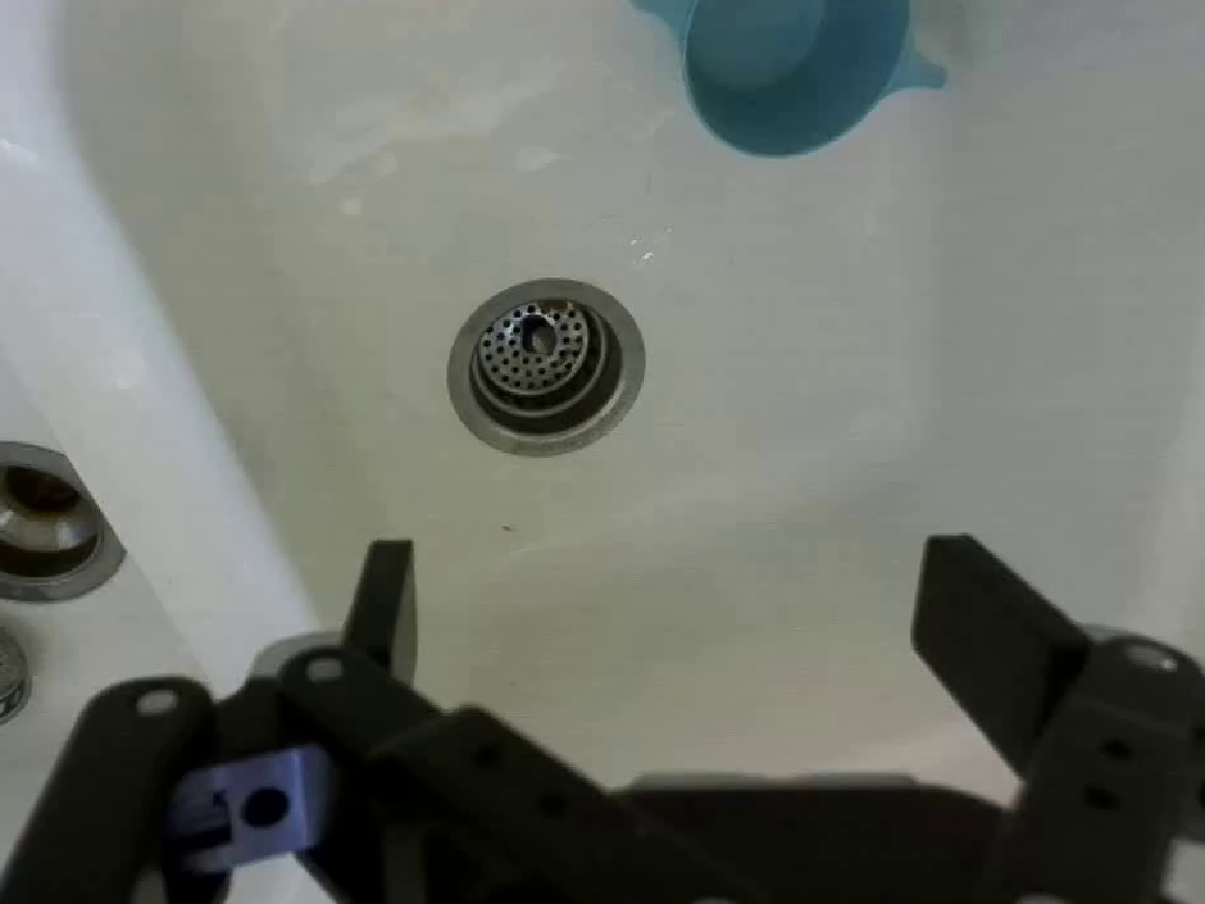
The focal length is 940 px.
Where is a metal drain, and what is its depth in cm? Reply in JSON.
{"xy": [549, 343], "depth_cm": 53.5}
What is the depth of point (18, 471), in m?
0.54
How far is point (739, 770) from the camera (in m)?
0.54
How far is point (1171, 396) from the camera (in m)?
0.46
